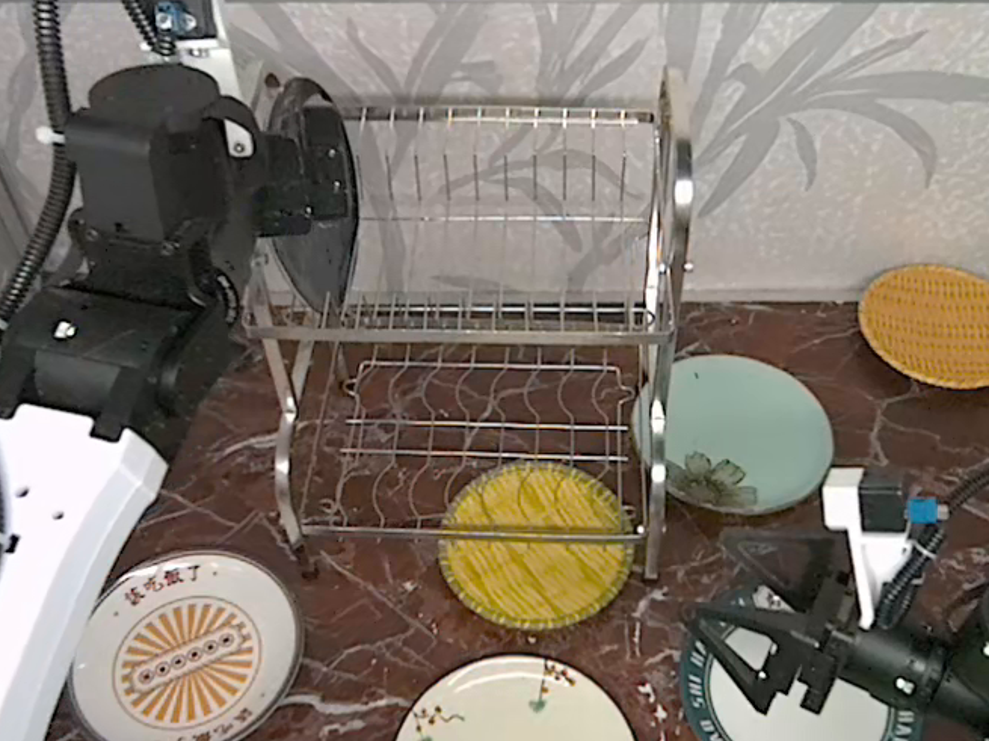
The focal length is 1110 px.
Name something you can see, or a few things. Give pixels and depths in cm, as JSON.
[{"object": "orange woven plate", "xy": [929, 322], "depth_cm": 123.1}]
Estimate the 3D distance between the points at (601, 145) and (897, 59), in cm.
29.9
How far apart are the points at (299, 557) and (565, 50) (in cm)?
53.5
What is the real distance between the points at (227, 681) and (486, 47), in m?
0.62
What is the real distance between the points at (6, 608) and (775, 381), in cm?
85.5
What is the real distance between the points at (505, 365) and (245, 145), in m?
0.54
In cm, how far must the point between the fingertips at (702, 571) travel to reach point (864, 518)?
12.0
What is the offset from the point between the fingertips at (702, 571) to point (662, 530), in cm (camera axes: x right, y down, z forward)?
-0.1, -0.1, 22.4
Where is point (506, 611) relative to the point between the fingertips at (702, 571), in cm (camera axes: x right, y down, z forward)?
-13.6, 7.3, 24.4
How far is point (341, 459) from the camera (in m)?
1.10
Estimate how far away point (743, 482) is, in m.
1.09
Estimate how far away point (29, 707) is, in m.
0.45
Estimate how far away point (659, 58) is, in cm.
106.7
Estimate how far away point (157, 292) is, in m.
0.52
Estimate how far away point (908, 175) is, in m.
1.18
